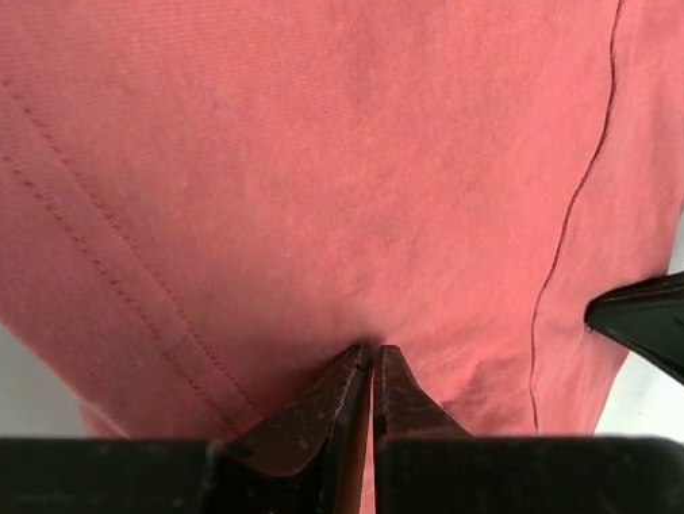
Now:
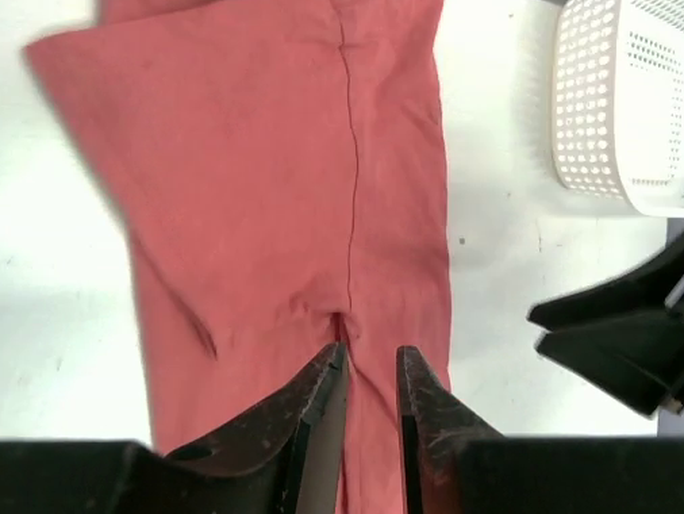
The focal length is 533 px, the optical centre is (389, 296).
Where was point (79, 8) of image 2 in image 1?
out of view
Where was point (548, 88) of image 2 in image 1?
out of view
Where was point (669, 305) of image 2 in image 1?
moved
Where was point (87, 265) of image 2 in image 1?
out of view
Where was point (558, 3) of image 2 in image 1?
out of view
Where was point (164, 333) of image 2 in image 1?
out of view
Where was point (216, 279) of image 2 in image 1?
hidden
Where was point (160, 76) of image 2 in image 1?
out of view
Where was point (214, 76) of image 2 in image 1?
out of view
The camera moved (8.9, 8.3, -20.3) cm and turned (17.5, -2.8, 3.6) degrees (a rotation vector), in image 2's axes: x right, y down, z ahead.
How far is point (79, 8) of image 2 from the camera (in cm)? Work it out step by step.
Match in image 1: out of view, so can't triangulate
Depth by eye ≈ 26.5 cm
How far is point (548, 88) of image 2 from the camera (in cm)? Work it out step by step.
Match in image 1: out of view, so can't triangulate
Depth by eye ≈ 50.0 cm
